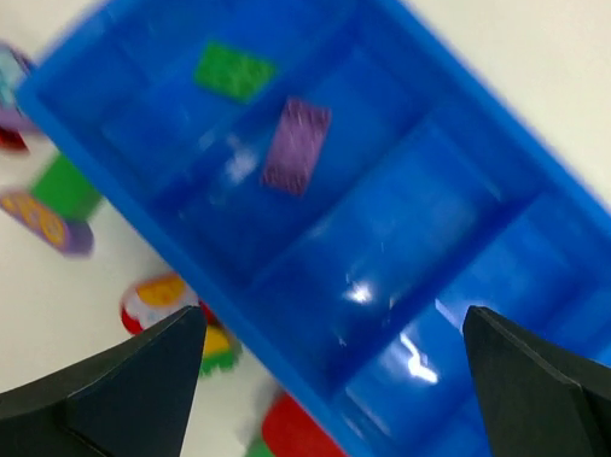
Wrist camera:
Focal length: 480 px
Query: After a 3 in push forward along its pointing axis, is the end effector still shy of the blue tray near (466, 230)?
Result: yes
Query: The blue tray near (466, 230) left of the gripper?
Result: no
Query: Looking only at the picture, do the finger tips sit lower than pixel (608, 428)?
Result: no
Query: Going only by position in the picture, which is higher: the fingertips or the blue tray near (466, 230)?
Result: the blue tray near (466, 230)
